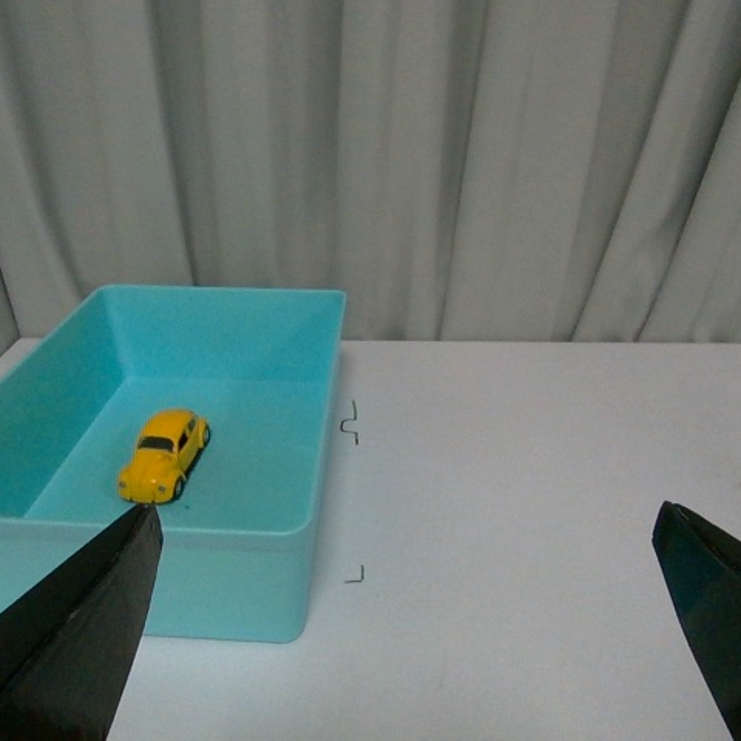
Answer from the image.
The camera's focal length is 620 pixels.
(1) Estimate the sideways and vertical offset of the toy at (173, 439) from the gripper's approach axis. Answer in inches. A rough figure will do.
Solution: To line the gripper up with the toy at (173, 439) in its own frame, it should move 5 inches to the left and 8 inches down.
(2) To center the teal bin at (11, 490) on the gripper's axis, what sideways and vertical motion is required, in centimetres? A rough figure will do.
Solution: It's 24 centimetres to the left and 22 centimetres down in the gripper's frame.
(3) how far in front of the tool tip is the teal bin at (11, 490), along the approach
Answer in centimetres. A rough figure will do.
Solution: The teal bin at (11, 490): 26 centimetres.
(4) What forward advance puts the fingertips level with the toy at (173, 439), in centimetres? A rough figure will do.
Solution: Around 30 centimetres to go.
